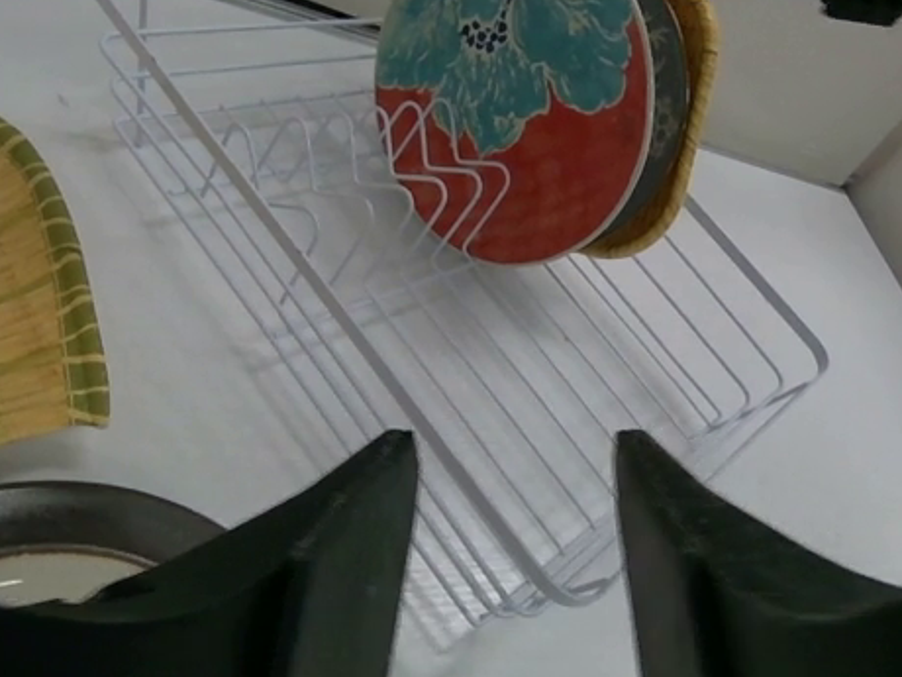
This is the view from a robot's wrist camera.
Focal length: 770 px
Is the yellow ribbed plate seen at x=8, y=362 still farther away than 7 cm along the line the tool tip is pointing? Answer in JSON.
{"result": true}
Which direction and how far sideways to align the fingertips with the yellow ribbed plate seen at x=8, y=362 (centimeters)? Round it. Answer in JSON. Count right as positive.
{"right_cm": -24}
